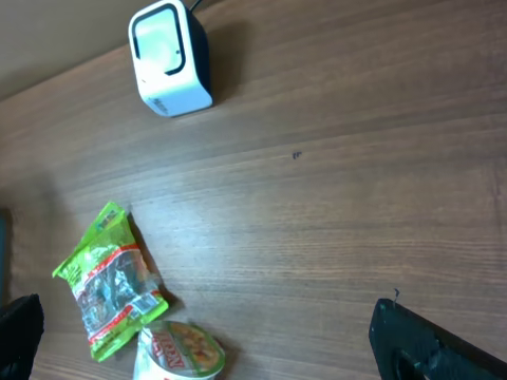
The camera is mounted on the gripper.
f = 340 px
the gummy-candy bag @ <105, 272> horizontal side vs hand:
Left
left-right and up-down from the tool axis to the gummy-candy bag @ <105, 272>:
Left: 13.7cm, down: 22.1cm
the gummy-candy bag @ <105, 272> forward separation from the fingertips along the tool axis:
29.7cm
